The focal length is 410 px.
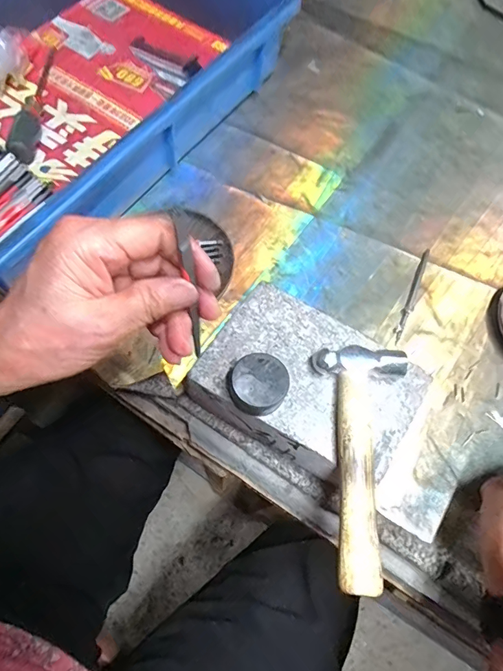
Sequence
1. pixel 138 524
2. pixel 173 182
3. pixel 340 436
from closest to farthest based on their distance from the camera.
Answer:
pixel 340 436
pixel 138 524
pixel 173 182

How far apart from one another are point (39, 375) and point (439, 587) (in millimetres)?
307

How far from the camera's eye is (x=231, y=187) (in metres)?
0.437

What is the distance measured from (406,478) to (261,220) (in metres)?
0.270

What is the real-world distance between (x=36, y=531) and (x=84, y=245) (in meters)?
0.283

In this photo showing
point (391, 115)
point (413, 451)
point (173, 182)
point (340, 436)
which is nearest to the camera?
point (340, 436)

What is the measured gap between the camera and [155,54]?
50.5 cm

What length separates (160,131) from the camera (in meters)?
0.370

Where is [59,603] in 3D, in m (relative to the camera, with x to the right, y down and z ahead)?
(-0.169, 0.235, 0.334)

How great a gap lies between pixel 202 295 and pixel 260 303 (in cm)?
8.3

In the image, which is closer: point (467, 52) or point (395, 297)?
point (395, 297)

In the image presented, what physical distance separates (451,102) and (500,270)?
0.774 ft

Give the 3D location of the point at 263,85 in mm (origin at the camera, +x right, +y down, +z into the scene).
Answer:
(11, -281, 499)

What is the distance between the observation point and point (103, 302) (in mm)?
200

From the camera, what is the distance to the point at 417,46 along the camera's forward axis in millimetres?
544

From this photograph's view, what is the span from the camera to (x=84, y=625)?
13.24 inches

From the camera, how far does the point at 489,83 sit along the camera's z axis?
1.740ft

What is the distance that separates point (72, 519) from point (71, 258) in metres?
0.272

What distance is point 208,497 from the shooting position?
2.638 feet

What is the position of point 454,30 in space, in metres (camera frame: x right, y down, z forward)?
(0.261, -0.392, 0.584)

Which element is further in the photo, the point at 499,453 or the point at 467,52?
the point at 467,52

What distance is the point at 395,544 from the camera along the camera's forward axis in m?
0.289

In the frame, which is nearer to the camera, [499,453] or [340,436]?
[340,436]
